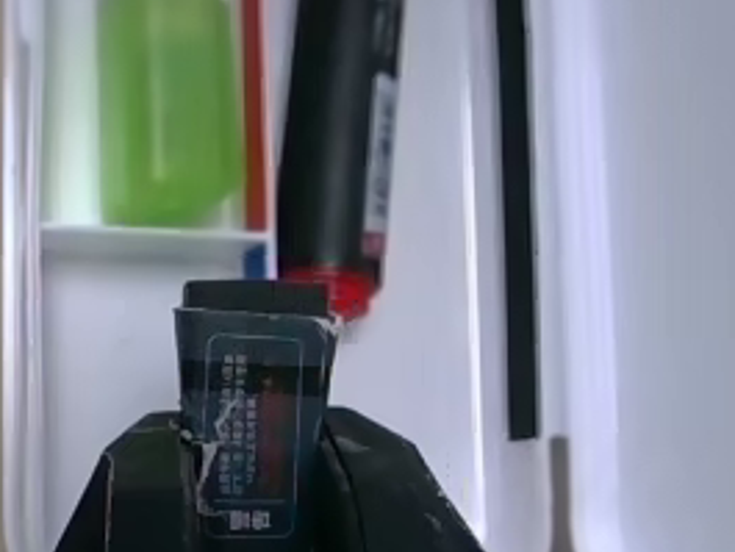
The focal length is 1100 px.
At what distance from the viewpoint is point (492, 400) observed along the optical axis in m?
0.196

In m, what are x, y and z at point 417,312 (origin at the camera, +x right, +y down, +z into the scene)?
(0.008, 0.006, 0.194)

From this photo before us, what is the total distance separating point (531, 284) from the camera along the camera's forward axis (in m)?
0.197

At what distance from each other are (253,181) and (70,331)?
0.038 meters

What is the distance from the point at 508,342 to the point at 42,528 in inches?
3.38

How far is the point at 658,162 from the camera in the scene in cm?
19.2

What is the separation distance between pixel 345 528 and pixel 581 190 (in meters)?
0.116

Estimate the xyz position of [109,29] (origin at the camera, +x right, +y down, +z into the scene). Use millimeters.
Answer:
(-40, -39, 171)

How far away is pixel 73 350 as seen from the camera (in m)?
0.169

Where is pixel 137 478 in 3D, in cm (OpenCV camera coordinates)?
(-2.1, 1.8, 9.6)

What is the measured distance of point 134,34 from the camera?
16.6cm

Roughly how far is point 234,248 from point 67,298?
2.8 cm

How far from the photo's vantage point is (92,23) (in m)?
0.178

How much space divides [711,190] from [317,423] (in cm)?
10.0

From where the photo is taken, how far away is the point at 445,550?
93mm

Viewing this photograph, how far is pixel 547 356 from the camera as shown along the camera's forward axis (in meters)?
0.194

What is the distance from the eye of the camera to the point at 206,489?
10.3 centimetres

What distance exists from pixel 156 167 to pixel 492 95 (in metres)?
0.068
